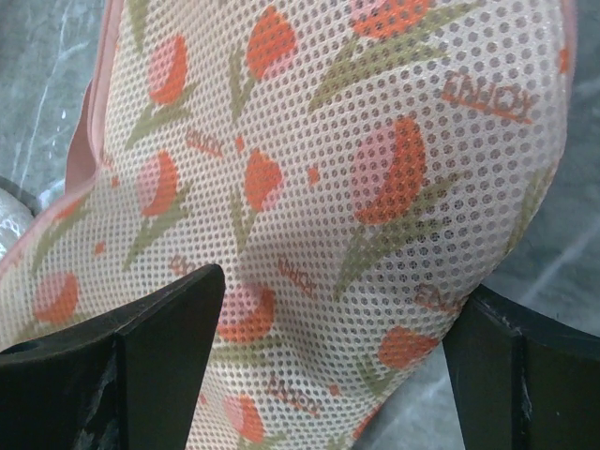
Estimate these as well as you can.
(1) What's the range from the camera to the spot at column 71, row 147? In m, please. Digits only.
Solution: 0.263
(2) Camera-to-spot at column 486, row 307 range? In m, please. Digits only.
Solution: 0.095
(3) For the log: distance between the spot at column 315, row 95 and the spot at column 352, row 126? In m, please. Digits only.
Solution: 0.017
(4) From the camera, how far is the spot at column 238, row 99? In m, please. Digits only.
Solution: 0.148
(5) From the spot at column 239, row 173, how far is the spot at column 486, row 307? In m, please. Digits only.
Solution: 0.097
